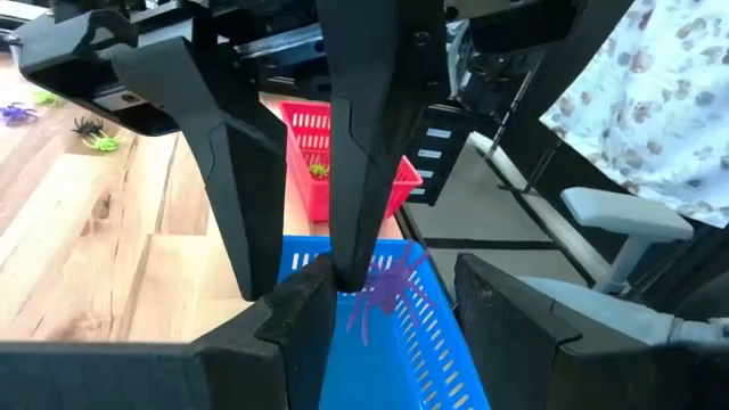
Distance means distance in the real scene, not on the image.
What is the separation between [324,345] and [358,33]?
0.078m

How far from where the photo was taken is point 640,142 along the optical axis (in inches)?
64.22

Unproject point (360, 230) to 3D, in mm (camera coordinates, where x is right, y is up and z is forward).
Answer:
(-2, -6, 101)

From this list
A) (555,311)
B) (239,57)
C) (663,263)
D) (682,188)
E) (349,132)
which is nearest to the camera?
(555,311)

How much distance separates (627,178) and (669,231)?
1.280 m

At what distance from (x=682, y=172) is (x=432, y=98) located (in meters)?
1.851

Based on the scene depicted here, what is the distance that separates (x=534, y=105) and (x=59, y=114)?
2.423 m

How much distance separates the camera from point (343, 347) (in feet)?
0.853

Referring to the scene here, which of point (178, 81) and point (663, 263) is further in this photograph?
point (663, 263)

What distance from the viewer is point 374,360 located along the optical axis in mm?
259

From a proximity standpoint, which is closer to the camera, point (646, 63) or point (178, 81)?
point (178, 81)

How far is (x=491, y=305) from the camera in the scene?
0.080 m

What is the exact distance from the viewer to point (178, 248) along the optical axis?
11.44 inches

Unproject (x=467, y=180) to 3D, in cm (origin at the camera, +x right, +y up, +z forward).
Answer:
(64.0, 17.9, 235.8)

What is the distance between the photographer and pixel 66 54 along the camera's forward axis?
0.114 m

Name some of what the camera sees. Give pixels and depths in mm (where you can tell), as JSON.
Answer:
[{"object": "blue basket", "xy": [398, 341], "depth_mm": 275}, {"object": "red basket", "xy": [319, 199], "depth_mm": 332}, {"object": "purple spider", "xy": [382, 289]}]

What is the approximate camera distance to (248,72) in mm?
133

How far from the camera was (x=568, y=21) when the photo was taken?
0.127m
